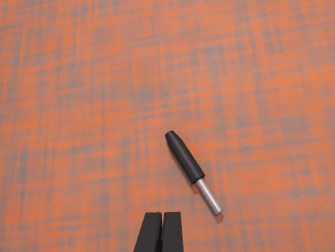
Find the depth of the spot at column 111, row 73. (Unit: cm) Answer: Maybe 18.3 centimeters.
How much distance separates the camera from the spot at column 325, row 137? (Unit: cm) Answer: Somewhere near 14.5 centimeters.
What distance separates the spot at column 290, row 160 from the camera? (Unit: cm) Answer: Around 14.5 centimeters.
